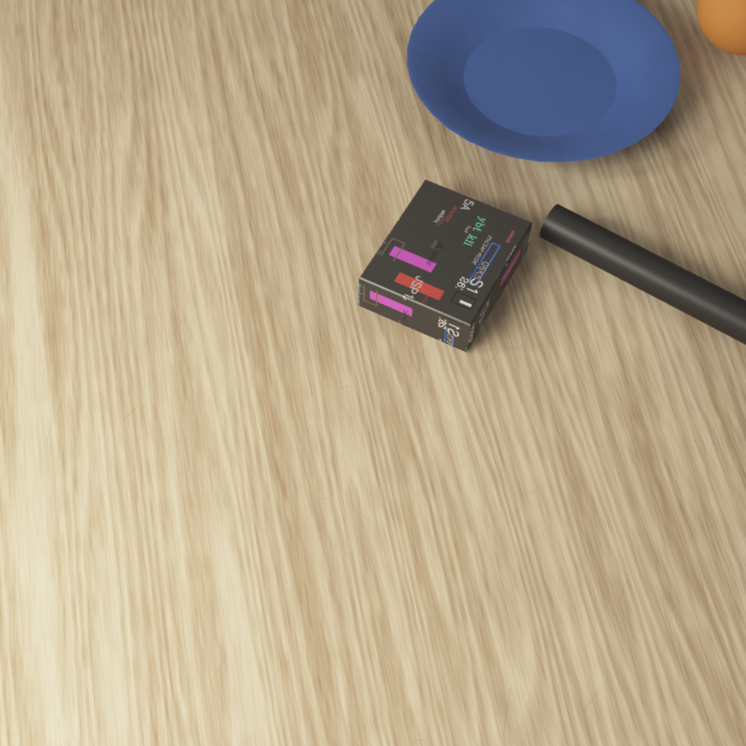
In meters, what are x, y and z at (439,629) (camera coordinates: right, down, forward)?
(0.036, 0.140, 0.750)

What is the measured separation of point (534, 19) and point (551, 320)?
0.884ft

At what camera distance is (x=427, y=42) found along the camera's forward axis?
98.1 centimetres

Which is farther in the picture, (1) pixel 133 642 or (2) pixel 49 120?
(2) pixel 49 120

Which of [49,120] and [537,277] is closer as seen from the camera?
[537,277]

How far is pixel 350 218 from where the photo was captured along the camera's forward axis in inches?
35.89

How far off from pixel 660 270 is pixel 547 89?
0.188m

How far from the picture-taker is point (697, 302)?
0.853 meters

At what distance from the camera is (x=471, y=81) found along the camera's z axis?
97.9cm

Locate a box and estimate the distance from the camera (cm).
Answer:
(444, 265), 85.4 cm

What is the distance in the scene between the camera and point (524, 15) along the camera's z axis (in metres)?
1.014

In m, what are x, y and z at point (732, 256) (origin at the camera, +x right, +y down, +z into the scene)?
(0.236, -0.076, 0.901)

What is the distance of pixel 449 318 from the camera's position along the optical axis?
2.735 ft

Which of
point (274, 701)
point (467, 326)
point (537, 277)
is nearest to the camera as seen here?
point (274, 701)

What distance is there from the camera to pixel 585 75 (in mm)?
985

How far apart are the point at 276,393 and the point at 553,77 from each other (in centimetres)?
32.9

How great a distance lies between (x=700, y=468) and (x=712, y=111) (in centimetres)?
29.6

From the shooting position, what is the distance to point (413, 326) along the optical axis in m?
0.858
